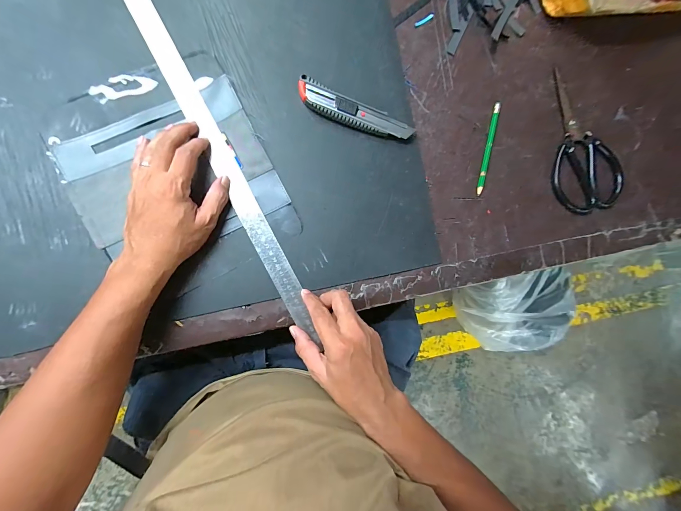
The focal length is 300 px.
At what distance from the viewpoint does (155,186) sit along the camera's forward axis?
0.303m

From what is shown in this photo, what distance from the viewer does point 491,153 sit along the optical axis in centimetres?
42.8

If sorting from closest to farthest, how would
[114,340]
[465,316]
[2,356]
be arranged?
1. [114,340]
2. [2,356]
3. [465,316]

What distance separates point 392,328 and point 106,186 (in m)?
0.430

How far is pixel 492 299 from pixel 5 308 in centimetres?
118.0

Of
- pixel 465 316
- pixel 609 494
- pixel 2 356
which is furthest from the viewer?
pixel 609 494

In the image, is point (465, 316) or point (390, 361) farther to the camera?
point (465, 316)

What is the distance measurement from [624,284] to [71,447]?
1945mm

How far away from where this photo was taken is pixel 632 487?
1.373 metres

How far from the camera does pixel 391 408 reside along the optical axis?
0.324m

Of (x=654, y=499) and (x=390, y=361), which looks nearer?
(x=390, y=361)

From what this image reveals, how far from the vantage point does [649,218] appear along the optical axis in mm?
461

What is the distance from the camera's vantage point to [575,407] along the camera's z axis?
4.371 feet

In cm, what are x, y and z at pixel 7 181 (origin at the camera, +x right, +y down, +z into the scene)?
(-37.3, -8.3, 33.2)

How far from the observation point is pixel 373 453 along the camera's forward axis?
1.003ft

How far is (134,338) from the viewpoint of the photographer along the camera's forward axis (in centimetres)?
30.8

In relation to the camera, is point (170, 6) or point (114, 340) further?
point (170, 6)

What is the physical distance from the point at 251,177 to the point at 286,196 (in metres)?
0.049

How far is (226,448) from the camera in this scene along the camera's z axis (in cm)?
27.0

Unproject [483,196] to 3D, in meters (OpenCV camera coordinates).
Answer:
(0.204, -0.084, 0.422)

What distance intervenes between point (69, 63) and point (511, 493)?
75.29 inches

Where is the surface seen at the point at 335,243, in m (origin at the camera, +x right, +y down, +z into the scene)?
(-0.007, -0.016, 0.387)

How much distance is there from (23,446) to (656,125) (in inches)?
34.65
